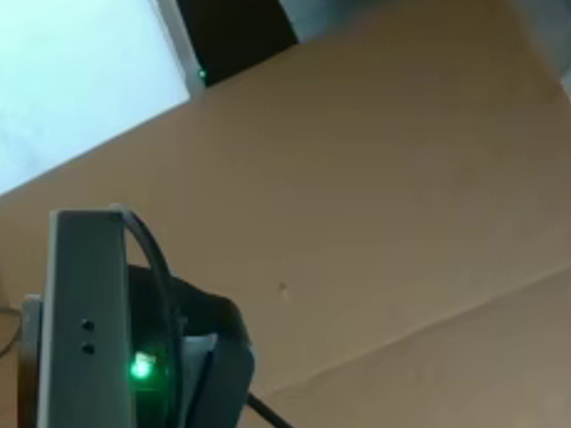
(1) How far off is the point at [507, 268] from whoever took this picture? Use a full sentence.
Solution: From the viewpoint of this photo, the point at [507, 268] is 40.6 in away.
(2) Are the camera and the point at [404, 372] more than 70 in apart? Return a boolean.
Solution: false
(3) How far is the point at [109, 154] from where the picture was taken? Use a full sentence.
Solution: The distance between the camera and the point at [109, 154] comes out to 43.5 in.
